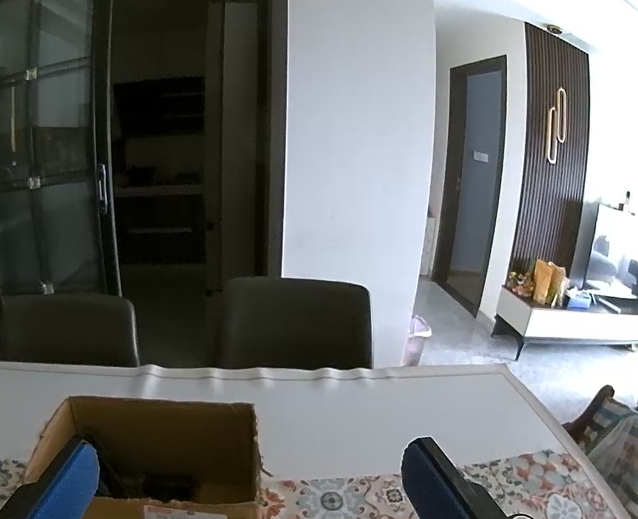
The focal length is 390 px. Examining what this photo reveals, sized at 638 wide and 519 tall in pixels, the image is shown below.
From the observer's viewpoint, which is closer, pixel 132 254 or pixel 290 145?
pixel 290 145

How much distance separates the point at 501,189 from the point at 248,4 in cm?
218.1

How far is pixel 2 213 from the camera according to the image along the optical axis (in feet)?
4.561

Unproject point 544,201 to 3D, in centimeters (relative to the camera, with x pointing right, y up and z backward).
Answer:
(167.8, 49.3, -257.6)

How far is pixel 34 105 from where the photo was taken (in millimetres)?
1301

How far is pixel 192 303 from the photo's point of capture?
2.696 meters

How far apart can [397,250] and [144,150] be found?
2454mm

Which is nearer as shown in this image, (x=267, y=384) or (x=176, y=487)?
(x=176, y=487)

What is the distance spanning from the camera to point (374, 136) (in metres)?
1.517

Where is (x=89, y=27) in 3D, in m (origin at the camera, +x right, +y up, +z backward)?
(-0.882, 1.041, -1.255)

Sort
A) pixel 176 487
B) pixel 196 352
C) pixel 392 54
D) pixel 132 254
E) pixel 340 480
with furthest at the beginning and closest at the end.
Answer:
pixel 132 254
pixel 196 352
pixel 392 54
pixel 340 480
pixel 176 487

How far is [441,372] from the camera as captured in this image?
2.679 feet

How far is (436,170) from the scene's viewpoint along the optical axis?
370.3 centimetres

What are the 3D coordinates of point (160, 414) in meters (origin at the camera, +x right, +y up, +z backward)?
(-0.181, -0.177, -0.402)

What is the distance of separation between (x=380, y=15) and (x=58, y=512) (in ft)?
5.636

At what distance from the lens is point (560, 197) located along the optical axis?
2583mm

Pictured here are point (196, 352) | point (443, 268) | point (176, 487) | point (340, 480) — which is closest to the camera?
point (176, 487)

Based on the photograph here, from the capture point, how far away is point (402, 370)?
2.660ft

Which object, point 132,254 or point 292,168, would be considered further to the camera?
point 132,254

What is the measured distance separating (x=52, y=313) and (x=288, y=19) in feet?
4.255

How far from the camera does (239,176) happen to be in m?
1.683

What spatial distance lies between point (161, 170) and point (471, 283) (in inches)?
118.68

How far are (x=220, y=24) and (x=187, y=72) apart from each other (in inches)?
71.89
